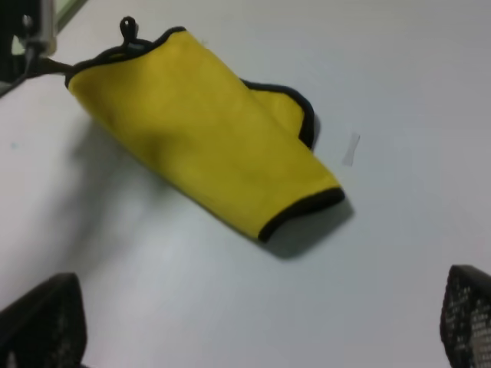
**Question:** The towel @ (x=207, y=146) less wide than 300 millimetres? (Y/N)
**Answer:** Y.

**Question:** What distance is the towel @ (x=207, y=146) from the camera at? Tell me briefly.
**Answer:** The camera is 446 millimetres from the towel @ (x=207, y=146).

